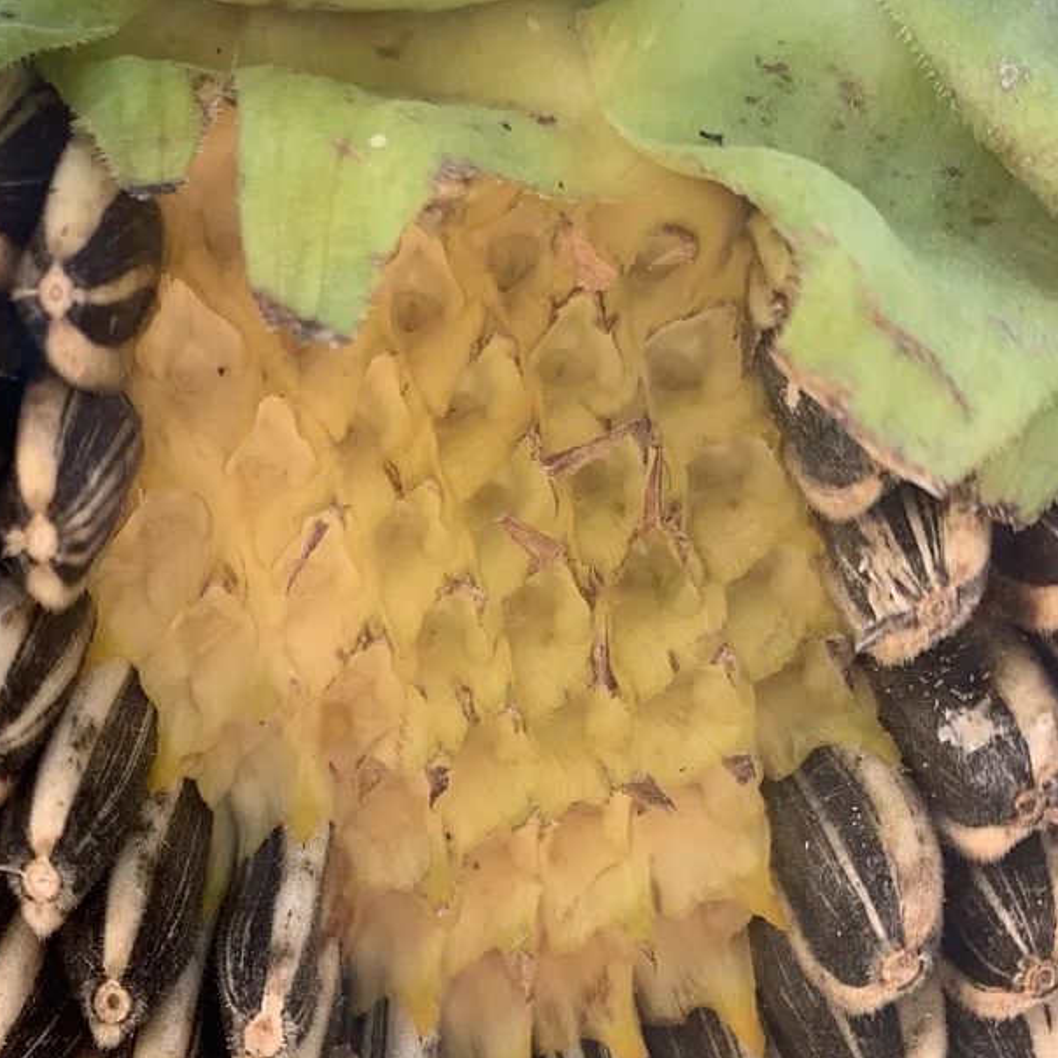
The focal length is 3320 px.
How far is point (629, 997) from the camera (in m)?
0.16
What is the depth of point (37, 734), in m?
0.15
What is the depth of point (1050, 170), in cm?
13.7
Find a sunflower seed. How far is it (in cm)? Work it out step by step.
Position in the image: (81, 796)
Endpoints: (30, 927), (126, 666)
Span in the image = sqrt((126 - 30)^2 + (927 - 666)^2) = 278 px
Physical span: about 1.2 cm
Depth = focal length * physical span / span in the image = 3320 * 1.2 / 278 = 14.3 cm
